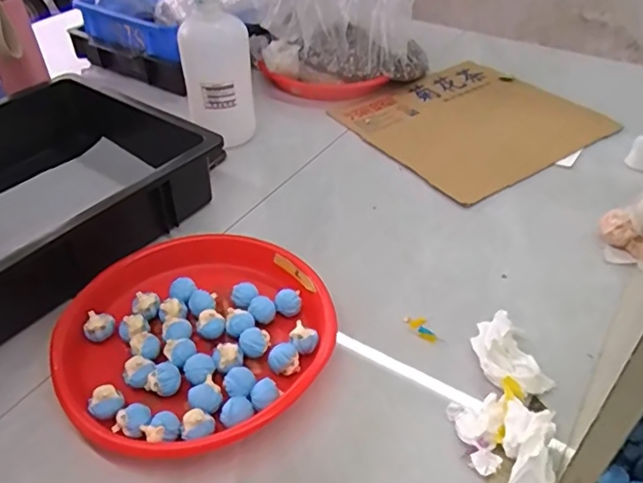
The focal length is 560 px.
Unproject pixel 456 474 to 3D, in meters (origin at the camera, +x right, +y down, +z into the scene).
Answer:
(0.107, 0.185, 0.444)

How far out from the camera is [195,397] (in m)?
0.477

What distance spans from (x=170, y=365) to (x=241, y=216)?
25.1 centimetres

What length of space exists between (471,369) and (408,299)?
0.333ft

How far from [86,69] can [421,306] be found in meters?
0.781

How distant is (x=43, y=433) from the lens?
472 mm

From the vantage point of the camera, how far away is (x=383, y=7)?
0.943 m

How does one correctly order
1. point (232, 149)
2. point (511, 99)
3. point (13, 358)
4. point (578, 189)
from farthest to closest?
point (511, 99)
point (232, 149)
point (578, 189)
point (13, 358)

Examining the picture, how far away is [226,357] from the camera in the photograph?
1.643 feet

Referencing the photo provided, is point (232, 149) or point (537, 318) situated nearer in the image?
point (537, 318)

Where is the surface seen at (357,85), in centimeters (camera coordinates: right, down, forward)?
(5.9, -25.5, 91.5)

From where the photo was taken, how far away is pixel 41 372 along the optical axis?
1.696 ft

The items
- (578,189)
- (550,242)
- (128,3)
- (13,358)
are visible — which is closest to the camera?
(13,358)

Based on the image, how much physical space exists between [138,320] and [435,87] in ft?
2.080

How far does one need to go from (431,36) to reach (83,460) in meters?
0.955

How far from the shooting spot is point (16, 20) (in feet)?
2.444

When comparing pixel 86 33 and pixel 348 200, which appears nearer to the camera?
pixel 348 200

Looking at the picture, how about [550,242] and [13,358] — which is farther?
[550,242]

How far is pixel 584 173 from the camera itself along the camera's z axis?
29.81 inches

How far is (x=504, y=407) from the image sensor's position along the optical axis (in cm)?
46.7

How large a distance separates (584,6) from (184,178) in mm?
1795

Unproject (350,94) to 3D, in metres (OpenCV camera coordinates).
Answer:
(0.047, -0.240, 0.913)

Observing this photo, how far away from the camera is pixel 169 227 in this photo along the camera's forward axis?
0.663 meters
